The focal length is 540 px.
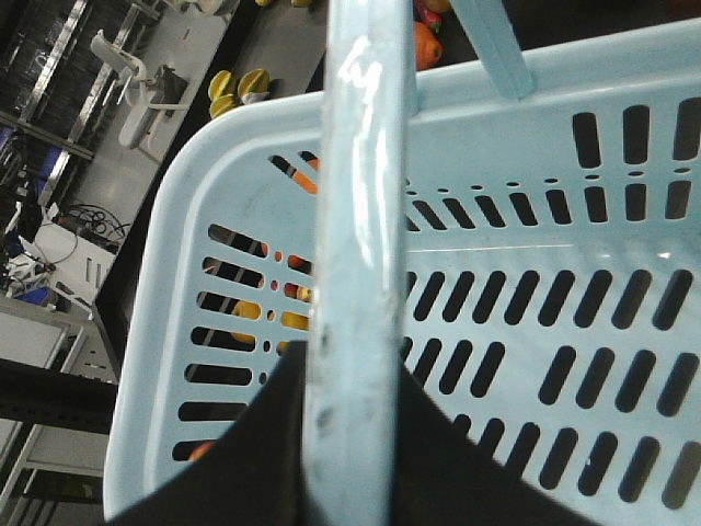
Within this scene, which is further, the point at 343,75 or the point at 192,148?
the point at 192,148

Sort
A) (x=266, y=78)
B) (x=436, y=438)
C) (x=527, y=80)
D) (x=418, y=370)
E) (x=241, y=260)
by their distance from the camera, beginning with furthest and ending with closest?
(x=266, y=78) → (x=418, y=370) → (x=241, y=260) → (x=527, y=80) → (x=436, y=438)

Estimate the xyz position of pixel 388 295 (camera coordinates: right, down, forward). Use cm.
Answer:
(0.8, 0.8, 8.1)

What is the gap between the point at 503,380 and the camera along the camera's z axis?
0.29 metres

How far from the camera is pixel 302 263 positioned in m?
0.34

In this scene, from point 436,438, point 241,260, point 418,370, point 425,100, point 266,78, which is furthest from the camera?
point 266,78

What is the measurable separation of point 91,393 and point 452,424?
40.62 inches

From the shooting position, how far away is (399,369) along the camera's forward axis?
0.260ft

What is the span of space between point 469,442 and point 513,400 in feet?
0.77

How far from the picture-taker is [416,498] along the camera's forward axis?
6.4cm

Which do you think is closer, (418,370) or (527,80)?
(527,80)

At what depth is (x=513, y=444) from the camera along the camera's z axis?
283mm

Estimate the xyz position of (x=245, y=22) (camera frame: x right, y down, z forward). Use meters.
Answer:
(-0.273, -0.670, 1.663)

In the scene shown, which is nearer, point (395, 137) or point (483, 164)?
point (395, 137)

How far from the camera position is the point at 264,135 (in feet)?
0.77

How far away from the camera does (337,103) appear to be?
0.299 ft

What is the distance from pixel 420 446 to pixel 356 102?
54 millimetres

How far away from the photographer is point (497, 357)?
306 millimetres

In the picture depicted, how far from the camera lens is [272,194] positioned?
10.50 inches

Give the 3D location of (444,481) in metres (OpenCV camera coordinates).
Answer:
(0.013, 0.029, 0.066)

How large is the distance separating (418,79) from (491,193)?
8.5 cm

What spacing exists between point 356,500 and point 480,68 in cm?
15.5

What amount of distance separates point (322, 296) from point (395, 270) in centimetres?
1.2
